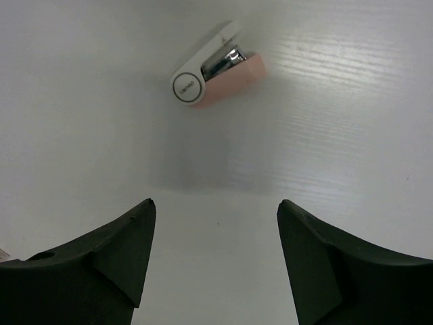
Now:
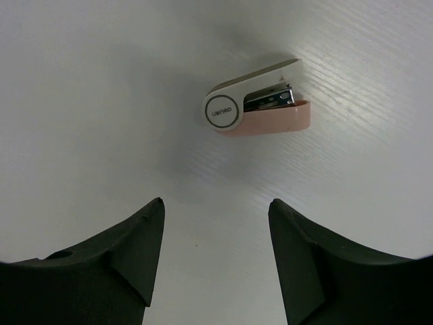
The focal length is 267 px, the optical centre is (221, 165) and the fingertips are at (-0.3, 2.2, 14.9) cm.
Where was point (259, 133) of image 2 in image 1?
[226, 95]
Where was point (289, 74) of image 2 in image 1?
[228, 34]
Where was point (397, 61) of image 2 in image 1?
out of view
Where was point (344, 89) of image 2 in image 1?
[286, 32]
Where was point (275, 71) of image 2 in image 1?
[216, 36]
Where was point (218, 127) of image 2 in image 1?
[189, 102]
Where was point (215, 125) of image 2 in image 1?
[186, 101]
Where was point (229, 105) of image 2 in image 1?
[190, 80]
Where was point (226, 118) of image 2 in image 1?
[193, 92]
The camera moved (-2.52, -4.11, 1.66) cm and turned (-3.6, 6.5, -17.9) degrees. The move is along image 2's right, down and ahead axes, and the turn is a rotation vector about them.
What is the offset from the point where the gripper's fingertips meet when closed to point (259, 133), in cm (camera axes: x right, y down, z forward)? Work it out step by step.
In image 1: (226, 95)
Lens distortion: small
Corrected for the turn = (226, 95) rotated by (3.6, -6.5, 17.9) degrees = (220, 77)
Parallax in y = 77 − 133 = -56 px
Pixels from centre = 77 − 165 = -88 px
Depth = (focal length × move down − pixels from centre × move ahead) / parallax = (267 × (-4.11) − (-88) × 1.66) / (-56) = (-1097.37 − (-146.08)) / (-56) = -951.29 / (-56) = 17.0 cm
Right of the camera = (x − centre x) × depth / focal length = (259 − 221) × 17.0 / 267 = 2.4 cm
Down from the camera = (y − centre y) × depth / focal length = (133 − 165) × 17.0 / 267 = -2.0 cm
Offset = (right, down, depth) − fingertips = (2.4, -2.0, 17.0) − (-0.3, 2.2, 14.9) = (2.7, -4.2, 2.1) cm
Is that point where the fingertips would close? no
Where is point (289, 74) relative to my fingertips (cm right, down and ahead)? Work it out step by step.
In image 1: (228, 34)
Lens distortion: small
Corrected for the turn = (228, 34) rotated by (3.6, -6.5, 17.9) degrees = (242, 18)
Parallax in y = 18 − 74 = -56 px
Pixels from centre = 18 − 165 = -147 px
Depth = (focal length × move down − pixels from centre × move ahead) / parallax = (267 × (-4.11) − (-147) × 1.66) / (-56) = (-1097.37 − (-244.02)) / (-56) = -853.35 / (-56) = 15.2 cm
Right of the camera = (x − centre x) × depth / focal length = (289 − 221) × 15.2 / 267 = 3.9 cm
Down from the camera = (y − centre y) × depth / focal length = (74 − 165) × 15.2 / 267 = -5.2 cm
Offset = (right, down, depth) − fingertips = (3.9, -5.2, 15.2) − (-0.3, 2.2, 14.9) = (4.2, -7.4, 0.3) cm
Is that point where the fingertips would close? no
